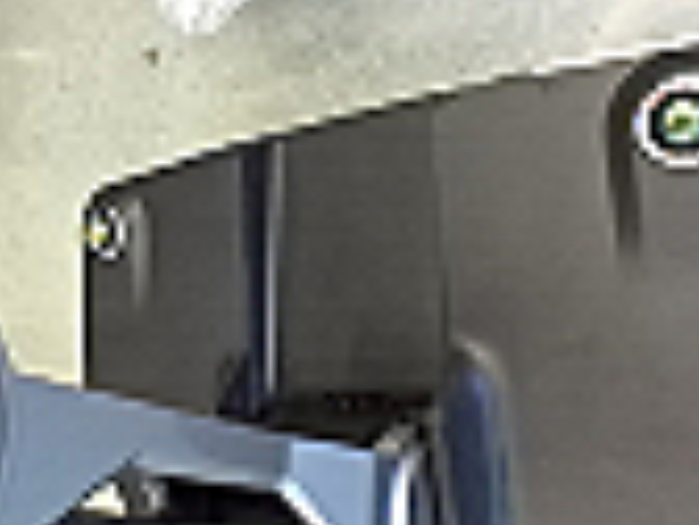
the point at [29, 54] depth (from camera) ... 1191 mm
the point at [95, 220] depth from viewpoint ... 746 mm
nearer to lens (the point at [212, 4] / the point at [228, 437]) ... the point at [228, 437]
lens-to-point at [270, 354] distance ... 668 mm
